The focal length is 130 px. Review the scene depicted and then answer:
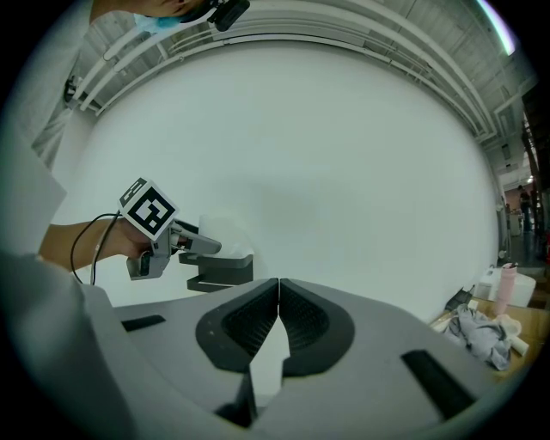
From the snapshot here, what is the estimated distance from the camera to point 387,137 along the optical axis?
40.1 cm

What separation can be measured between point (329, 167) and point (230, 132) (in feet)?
1.17

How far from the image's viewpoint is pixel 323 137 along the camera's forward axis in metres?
0.39

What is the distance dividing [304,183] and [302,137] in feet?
0.54

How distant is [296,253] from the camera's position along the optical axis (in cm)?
34.6

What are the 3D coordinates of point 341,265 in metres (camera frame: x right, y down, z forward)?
(0.183, 0.145, 0.340)

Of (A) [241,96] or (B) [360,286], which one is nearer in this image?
(B) [360,286]

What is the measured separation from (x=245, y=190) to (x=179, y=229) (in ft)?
0.71

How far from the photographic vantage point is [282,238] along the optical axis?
35.1cm

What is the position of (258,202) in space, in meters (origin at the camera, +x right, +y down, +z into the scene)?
(-0.056, -0.038, 0.364)

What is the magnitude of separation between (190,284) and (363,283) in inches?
19.24

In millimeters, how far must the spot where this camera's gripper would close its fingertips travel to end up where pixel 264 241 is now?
246

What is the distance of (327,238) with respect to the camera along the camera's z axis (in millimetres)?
350

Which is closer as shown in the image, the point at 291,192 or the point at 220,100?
the point at 291,192

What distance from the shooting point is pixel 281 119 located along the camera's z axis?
0.40 meters

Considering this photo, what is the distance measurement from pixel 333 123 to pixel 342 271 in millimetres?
511

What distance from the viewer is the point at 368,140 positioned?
39.4cm

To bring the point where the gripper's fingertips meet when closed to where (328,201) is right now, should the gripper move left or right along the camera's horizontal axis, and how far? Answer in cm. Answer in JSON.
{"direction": "right", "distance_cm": 15.4}

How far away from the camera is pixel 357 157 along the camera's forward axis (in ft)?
1.26

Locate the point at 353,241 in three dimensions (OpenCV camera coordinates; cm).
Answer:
(22.2, 7.5, 34.8)

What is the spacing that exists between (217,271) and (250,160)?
33.9 cm

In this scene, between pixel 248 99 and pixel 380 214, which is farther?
pixel 248 99

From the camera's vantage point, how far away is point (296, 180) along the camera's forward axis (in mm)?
371

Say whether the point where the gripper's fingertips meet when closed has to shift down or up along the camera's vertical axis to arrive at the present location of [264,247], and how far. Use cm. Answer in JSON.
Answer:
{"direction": "down", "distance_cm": 3.3}

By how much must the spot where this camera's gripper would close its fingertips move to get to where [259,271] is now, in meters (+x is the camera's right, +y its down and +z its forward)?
(-0.045, 0.102, 0.232)
